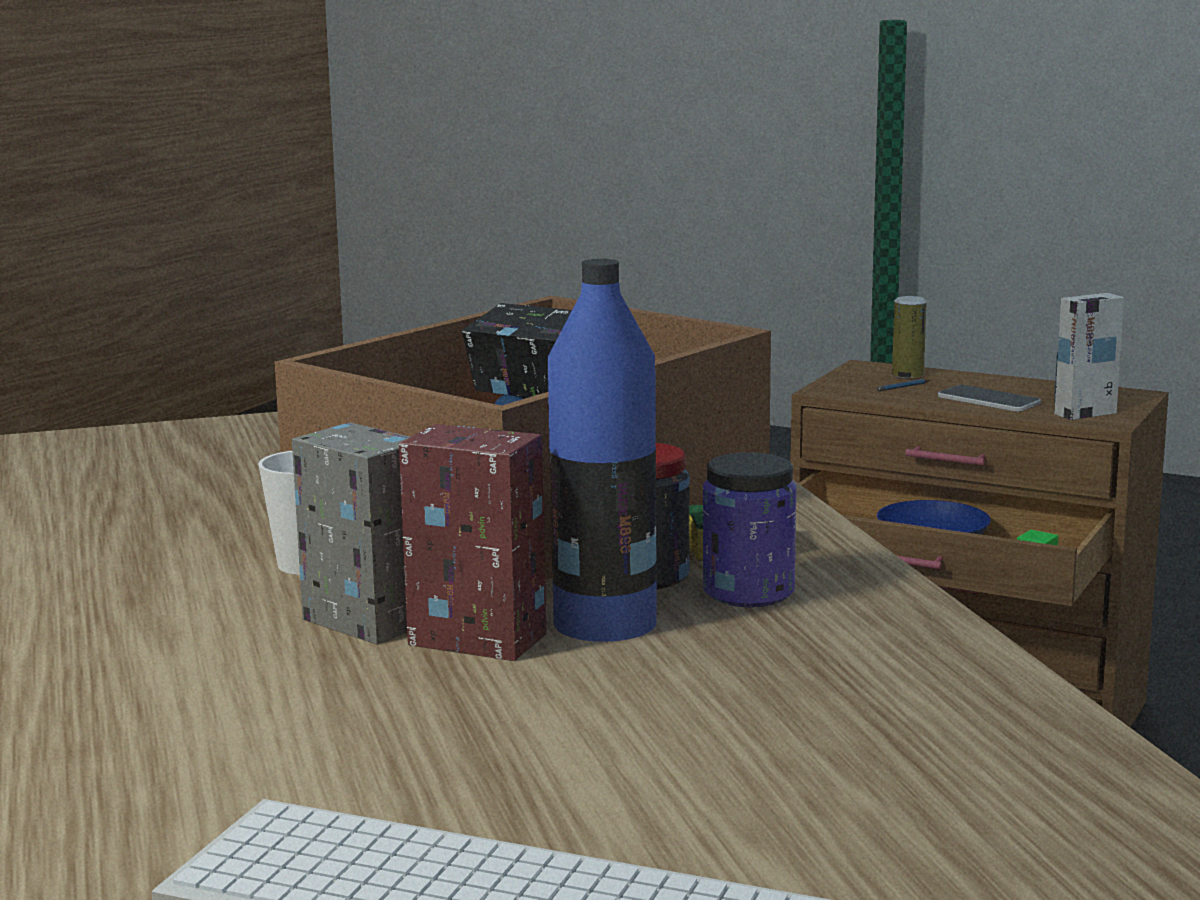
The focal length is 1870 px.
Please compare the spot at column 38, row 247 and the box near column 473, row 540 and say which is nearer to the camera. Answer in a sentence. In this photo, of the spot at column 38, row 247 and the box near column 473, row 540, the one closer to the camera is the box near column 473, row 540.
I'm wondering how far the jar near column 749, row 529 is from the bottle near column 602, row 466. Answer in centimetres. Answer in a sentence. The distance from the bottle near column 602, row 466 to the jar near column 749, row 529 is 16 centimetres.
So how far away from us is the spot at column 120, row 317 in this picture in centimetres? Answer in a sentence. The range from the camera to the spot at column 120, row 317 is 465 centimetres.
Is the jar near column 749, row 529 less than 300 centimetres from the camera? (Y/N) Y.
I'm trying to tell which is farther from the camera, the spot at column 340, row 561 or the spot at column 262, row 525. Answer in a sentence. Of the spot at column 340, row 561 and the spot at column 262, row 525, the one sitting further away is the spot at column 262, row 525.
Depth to the bottle near column 602, row 466, please. Answer in centimetres. Answer in a sentence. The range from the camera to the bottle near column 602, row 466 is 151 centimetres.
what's the gap in depth from the spot at column 733, row 367 to the spot at column 940, row 122
Answer in centimetres. Answer in a sentence. The depth of the spot at column 940, row 122 minus the depth of the spot at column 733, row 367 comes out to 264 centimetres.
Looking at this photo, what's the depth of the spot at column 415, row 183 in centimetres? Answer in a sentence. The z-distance from the camera to the spot at column 415, row 183 is 526 centimetres.
